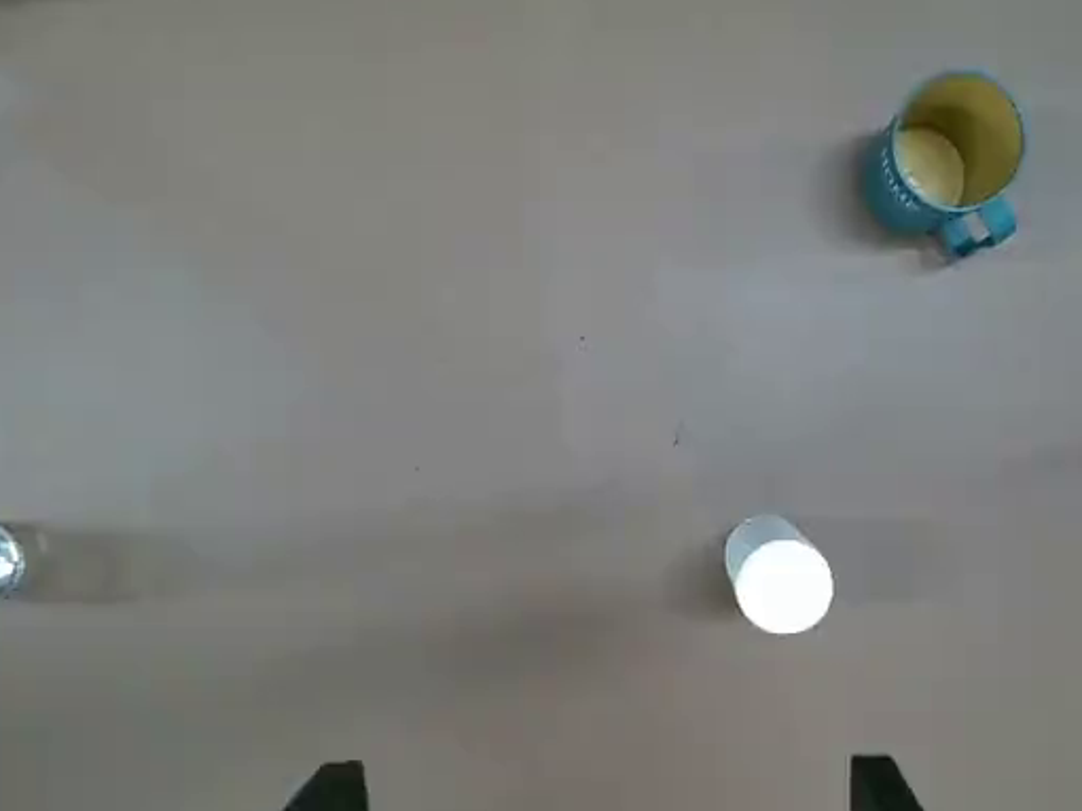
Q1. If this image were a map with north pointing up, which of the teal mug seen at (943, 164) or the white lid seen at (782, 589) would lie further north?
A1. the teal mug

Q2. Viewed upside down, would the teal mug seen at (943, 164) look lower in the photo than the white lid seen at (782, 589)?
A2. yes

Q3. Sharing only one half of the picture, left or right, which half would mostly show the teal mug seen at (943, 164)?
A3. right

